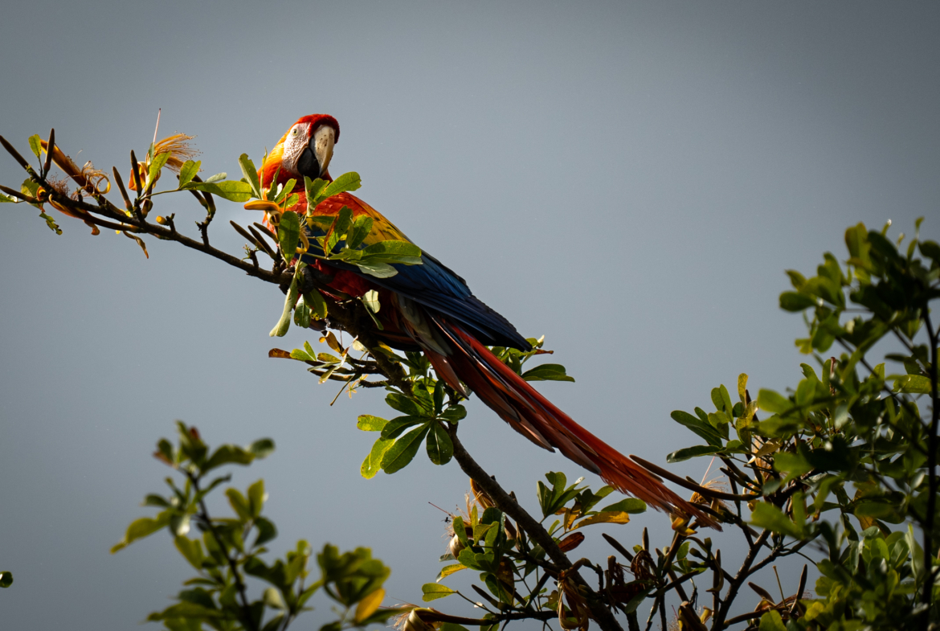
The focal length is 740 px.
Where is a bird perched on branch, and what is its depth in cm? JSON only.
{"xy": [451, 325], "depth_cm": 101.8}
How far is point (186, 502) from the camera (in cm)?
45.5
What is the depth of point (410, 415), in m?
0.932
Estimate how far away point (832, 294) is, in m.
0.546
